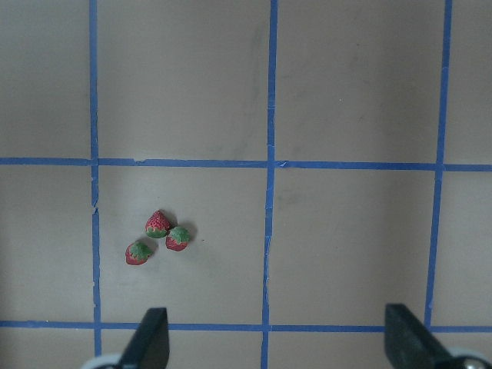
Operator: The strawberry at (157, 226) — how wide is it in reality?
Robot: 32 millimetres.
